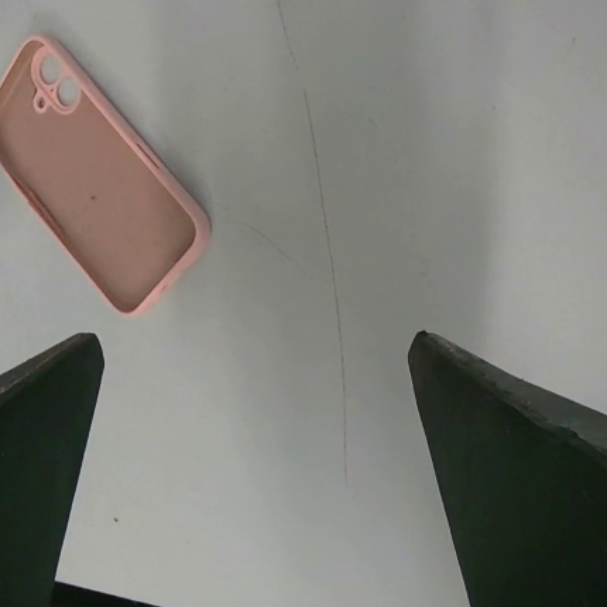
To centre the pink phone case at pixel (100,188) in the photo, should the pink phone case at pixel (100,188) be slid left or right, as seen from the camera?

right

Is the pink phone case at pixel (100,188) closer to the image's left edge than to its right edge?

yes

